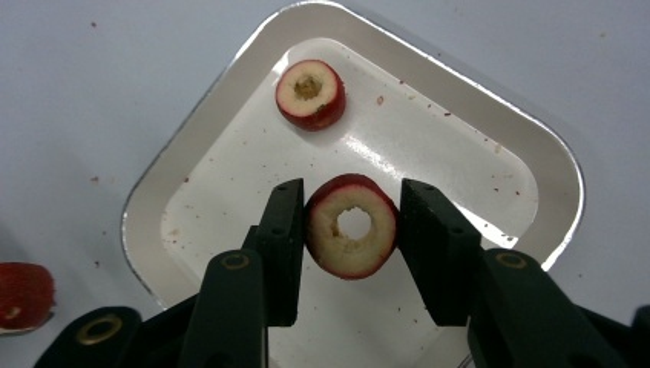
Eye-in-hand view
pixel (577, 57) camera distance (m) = 0.135
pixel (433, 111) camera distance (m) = 0.143
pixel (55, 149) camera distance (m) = 0.199
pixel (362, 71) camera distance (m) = 0.154
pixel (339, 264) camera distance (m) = 0.081
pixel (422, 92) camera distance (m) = 0.144
